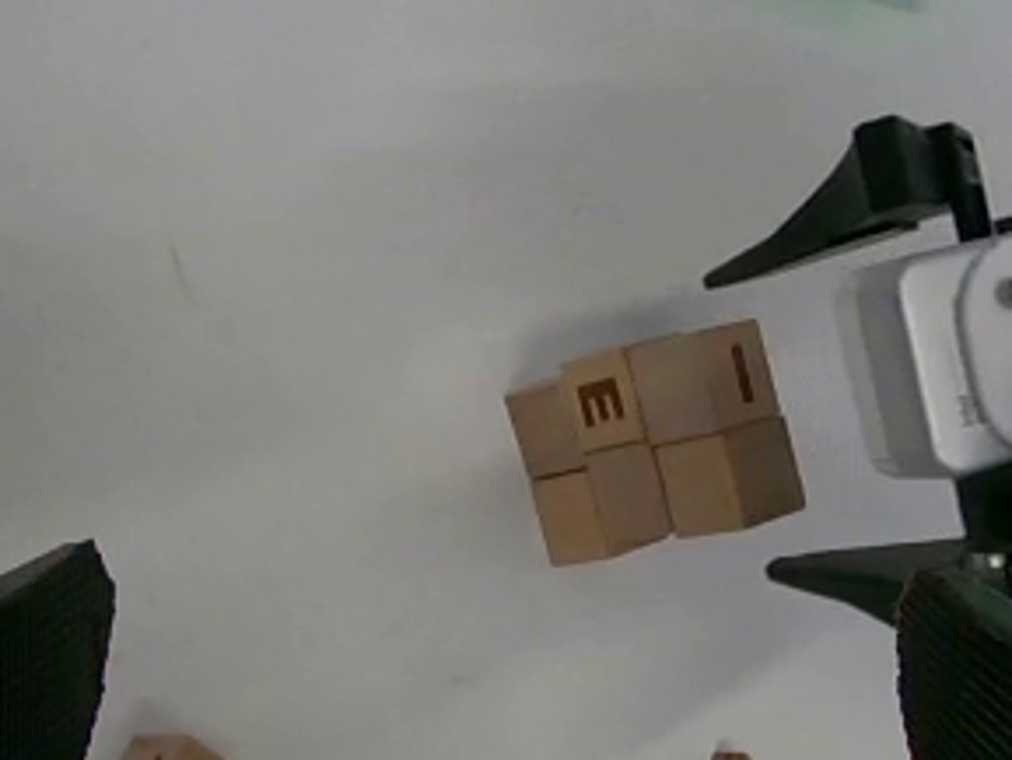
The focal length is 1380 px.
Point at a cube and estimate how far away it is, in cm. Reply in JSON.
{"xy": [730, 481], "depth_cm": 40.3}
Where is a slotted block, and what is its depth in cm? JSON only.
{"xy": [604, 509], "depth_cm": 44.2}
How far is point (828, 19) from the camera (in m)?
0.630
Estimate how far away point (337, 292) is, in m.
0.429
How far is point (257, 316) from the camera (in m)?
0.409
